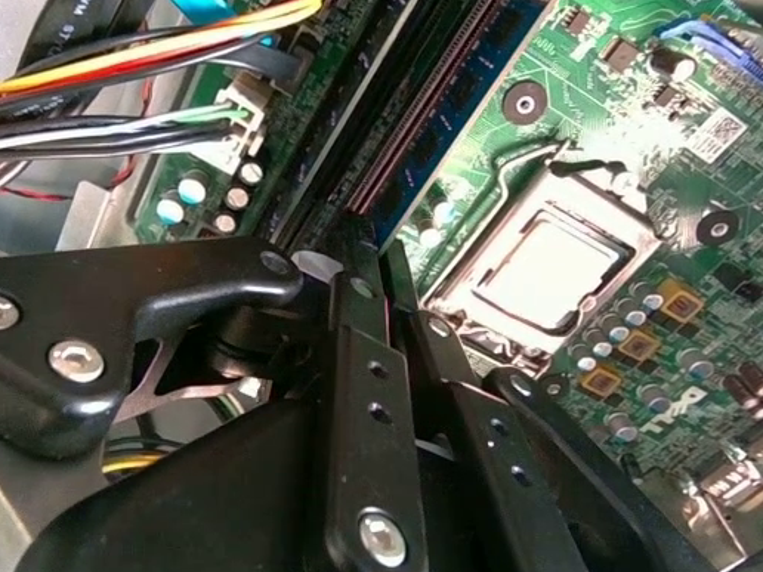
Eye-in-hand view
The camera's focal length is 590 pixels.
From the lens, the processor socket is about 17.5 cm away.
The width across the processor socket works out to 5.7 cm.
